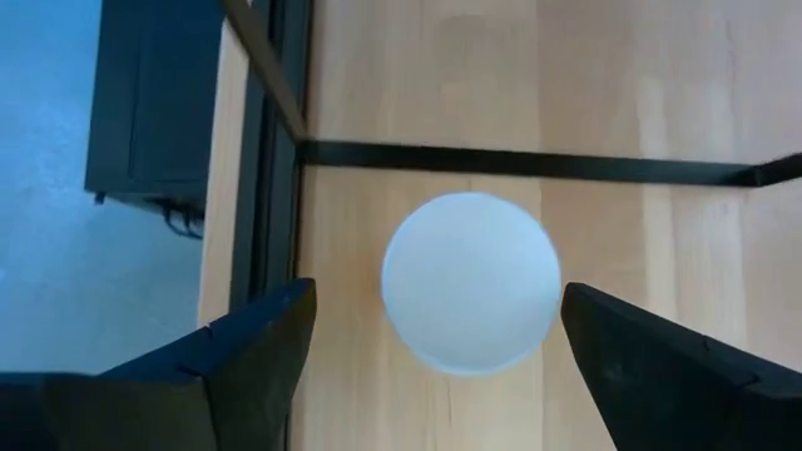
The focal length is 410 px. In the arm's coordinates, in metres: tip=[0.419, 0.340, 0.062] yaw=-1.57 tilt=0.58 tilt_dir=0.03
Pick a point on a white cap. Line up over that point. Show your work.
White cap: at (471, 286)
Where the gripper would land: (441, 300)
Offset right in the picture: about 0.007 m
Offset up in the picture: about 0.003 m
Picture right, in the arm's axes = (cos(yaw), sin(yaw)) = (cos(-1.57), sin(-1.57)) = (0.001, -1.000)
Picture up, in the arm's axes = (-sin(yaw), cos(yaw)) = (1.000, 0.001)
Move = offset right * picture right + offset up * picture up = 0.007 * (0.001, -1.000) + 0.003 * (1.000, 0.001) = (0.003, -0.007) m
Goal = tip + move = (0.419, 0.340) + (0.003, -0.007) = (0.422, 0.333) m
Length of the move = sqrt(0.003^2 + (-0.007)^2) = 0.008 m
Lined up before the move (within 0.02 m)? 0.008 < 0.02, so yes
